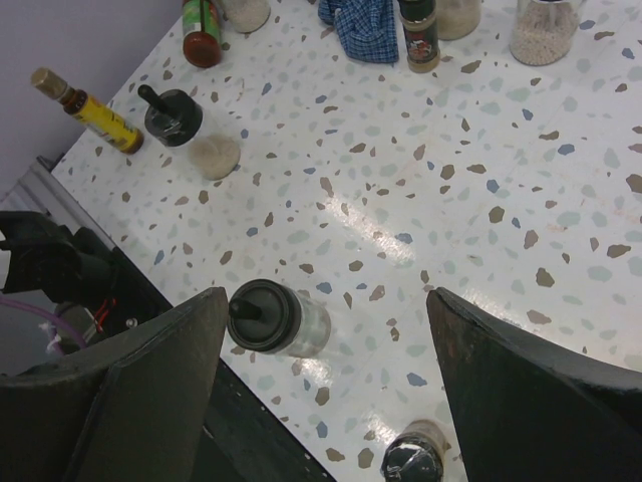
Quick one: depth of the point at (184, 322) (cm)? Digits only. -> 10.6
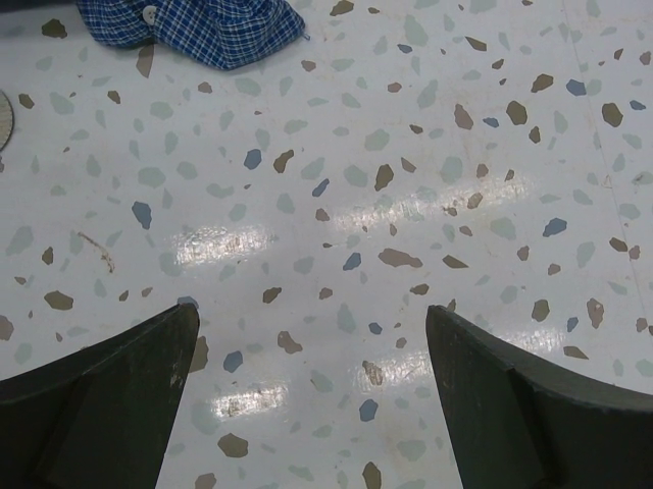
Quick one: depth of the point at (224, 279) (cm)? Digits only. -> 28.2
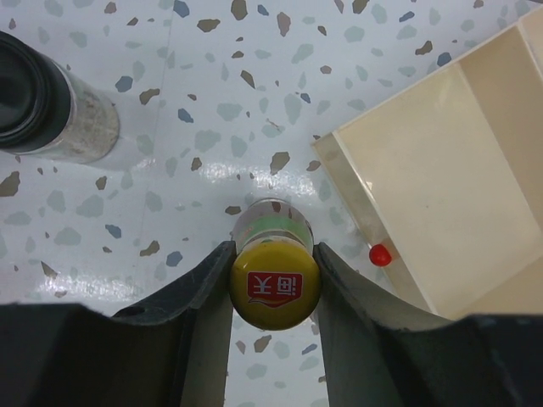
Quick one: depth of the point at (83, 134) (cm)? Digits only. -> 22.9
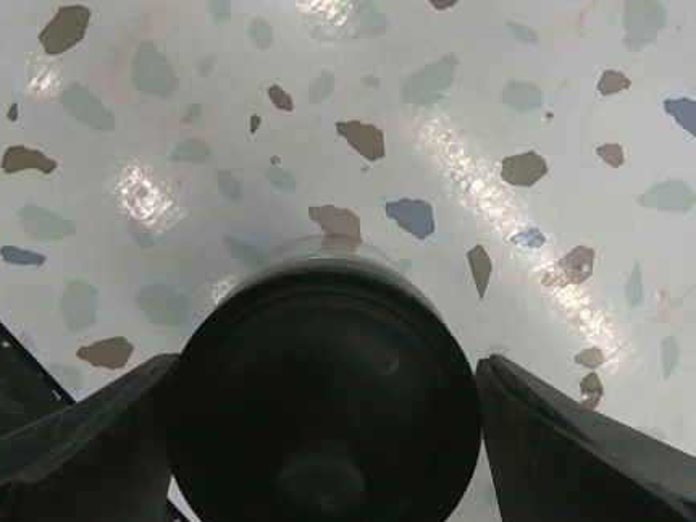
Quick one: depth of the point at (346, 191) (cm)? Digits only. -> 22.5
